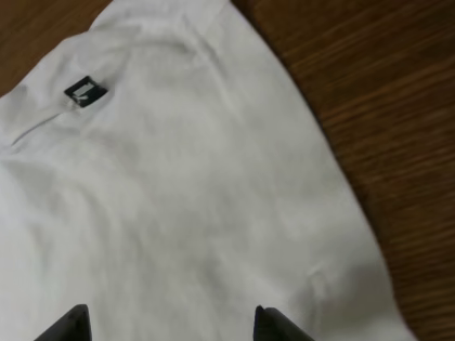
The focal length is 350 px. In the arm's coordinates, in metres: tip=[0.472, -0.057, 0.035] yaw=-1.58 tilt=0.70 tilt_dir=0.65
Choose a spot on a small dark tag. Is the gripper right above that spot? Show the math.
Small dark tag: at (87, 91)
Going straight down, the gripper lands at: (235, 296)
Gap right in the picture ≈ -0.077 m
Gap up in the picture ≈ 0.095 m
Picture right, in the arm's axes = (cos(yaw), sin(yaw)) = (cos(-1.58), sin(-1.58)) = (-0.009, -1.000)
Picture up, in the arm's axes = (-sin(yaw), cos(yaw)) = (1.000, -0.009)
Move = gap right * picture right + gap up * picture up = -0.077 * (-0.009, -1.000) + 0.095 * (1.000, -0.009) = (0.096, 0.076) m
Target = tip + move = (0.472, -0.057) + (0.096, 0.076) = (0.568, 0.019) m
Length of the move = sqrt(0.096^2 + 0.076^2) = 0.122 m
Lined up (within 0.02 m)? 0.122 >= 0.02, so no
